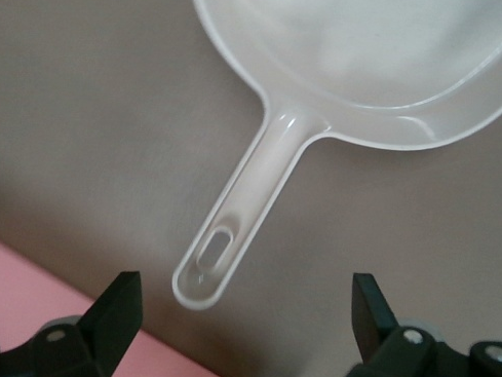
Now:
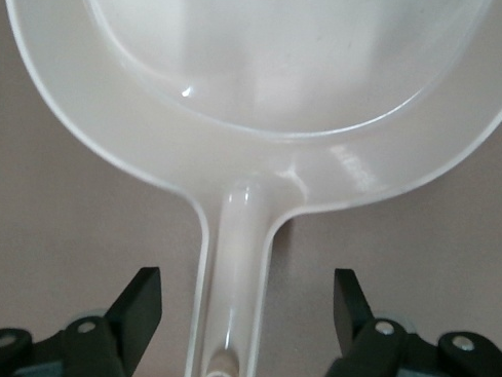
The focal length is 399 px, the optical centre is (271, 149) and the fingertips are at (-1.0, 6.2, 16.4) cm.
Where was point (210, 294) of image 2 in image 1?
[242, 173]
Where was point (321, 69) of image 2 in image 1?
[366, 57]
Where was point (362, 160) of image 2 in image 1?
[374, 127]
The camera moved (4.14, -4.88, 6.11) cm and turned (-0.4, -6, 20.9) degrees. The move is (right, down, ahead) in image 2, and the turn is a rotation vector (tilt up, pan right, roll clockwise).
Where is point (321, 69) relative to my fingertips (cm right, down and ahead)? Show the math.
In image 1: (366, 57)
Lens distortion: small
With the camera's turn undone = (366, 57) rotated by (0.4, 6, -20.9) degrees = (369, 15)
Shift in y = 15 - 69 = -54 px
Pixels from centre = 15 - 149 = -134 px
Depth = (focal length × move down - pixels from centre × move ahead) / shift = (399 × (-4.88) - (-134) × 6.11) / (-54) = (-1947.12 - (-818.74)) / (-54) = -1128.38 / (-54) = 20.9 cm
Right of the camera = (x - centre x) × depth / focal length = (321 - 271) × 20.9 / 399 = 2.6 cm
Down from the camera = (y - centre y) × depth / focal length = (69 - 149) × 20.9 / 399 = -4.2 cm
Offset = (right, down, depth) - fingertips = (2.6, -4.2, 20.9) - (-1.0, 6.2, 16.4) = (3.6, -10.4, 4.5) cm
If I closed now, would that point be between the fingertips? no
